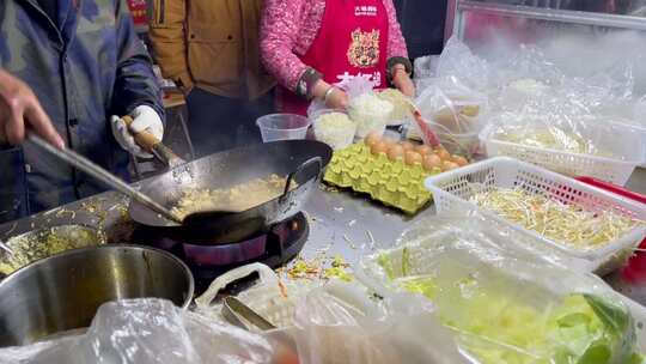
distance between the dark trousers at column 224, row 121 and the black wok at column 230, row 176 = 1.24 metres.
the metal spatula at column 102, row 176 ↔ the egg tray at column 379, row 177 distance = 0.63 metres.
